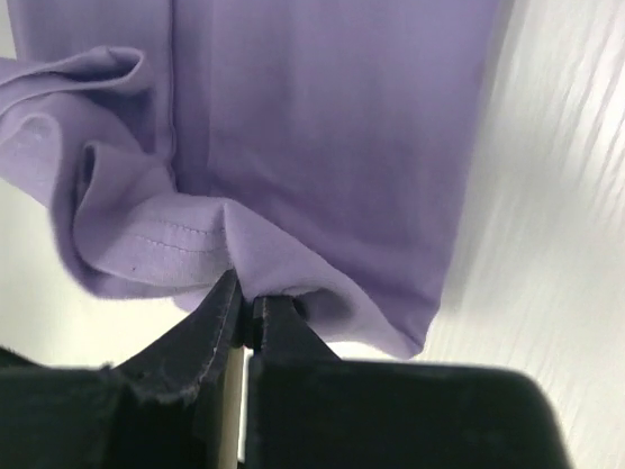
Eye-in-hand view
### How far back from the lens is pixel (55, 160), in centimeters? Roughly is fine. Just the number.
15

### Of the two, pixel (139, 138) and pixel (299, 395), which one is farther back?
pixel (139, 138)

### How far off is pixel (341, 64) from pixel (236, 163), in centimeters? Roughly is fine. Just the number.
7

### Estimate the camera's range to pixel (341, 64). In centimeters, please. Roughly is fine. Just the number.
19

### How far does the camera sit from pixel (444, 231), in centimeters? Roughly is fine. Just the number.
20

